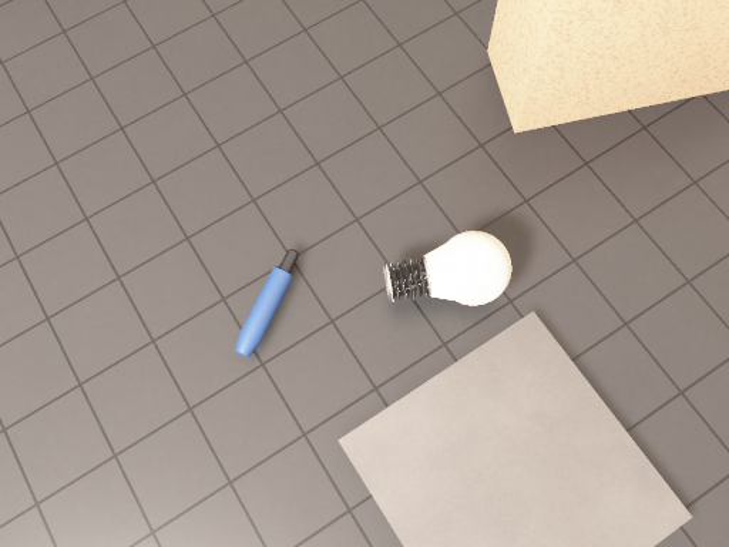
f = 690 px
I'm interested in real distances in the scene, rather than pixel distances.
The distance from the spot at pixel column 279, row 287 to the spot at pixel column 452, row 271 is 0.072 meters.
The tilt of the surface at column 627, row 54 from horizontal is 90 deg.
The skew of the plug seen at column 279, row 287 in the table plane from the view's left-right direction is 66 deg.
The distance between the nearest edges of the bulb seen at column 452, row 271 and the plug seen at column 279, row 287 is 0.038 meters.
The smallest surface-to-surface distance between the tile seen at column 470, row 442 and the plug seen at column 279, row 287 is 0.050 meters.
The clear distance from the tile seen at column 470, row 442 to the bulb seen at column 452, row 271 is 0.013 meters.
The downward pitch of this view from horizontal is 70 deg.
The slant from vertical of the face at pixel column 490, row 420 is 90 deg.
